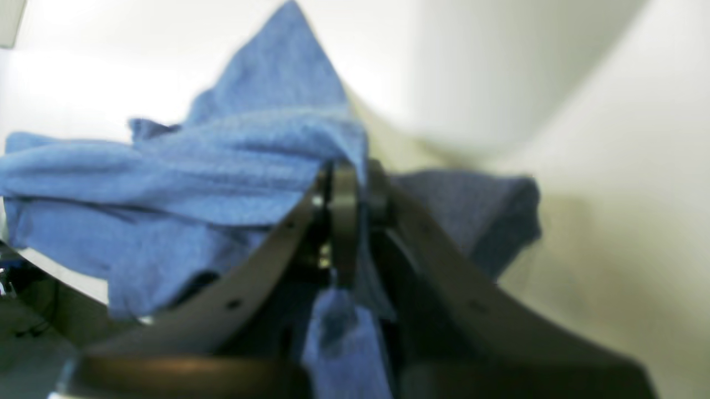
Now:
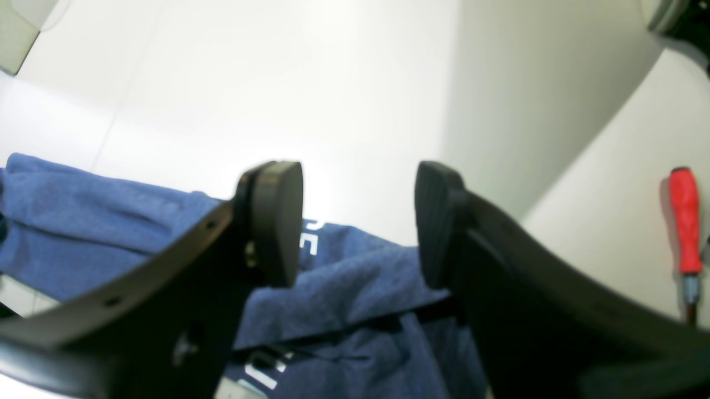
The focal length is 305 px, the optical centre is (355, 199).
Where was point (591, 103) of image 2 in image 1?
out of view
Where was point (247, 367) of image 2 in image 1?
hidden
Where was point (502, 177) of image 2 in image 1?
[507, 55]
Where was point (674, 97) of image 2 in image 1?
out of view
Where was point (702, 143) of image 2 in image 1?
out of view
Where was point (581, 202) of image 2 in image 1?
[651, 79]
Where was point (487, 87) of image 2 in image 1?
out of view
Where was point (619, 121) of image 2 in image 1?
out of view
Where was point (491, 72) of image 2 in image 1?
out of view
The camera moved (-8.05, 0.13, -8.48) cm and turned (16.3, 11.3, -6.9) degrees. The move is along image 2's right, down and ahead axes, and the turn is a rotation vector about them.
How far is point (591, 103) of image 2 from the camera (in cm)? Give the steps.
Match in image 1: out of view, so can't triangulate
Estimated depth ≈ 27.4 cm
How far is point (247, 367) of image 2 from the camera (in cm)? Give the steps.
Match in image 1: hidden, so can't triangulate
Estimated depth ≈ 26.2 cm
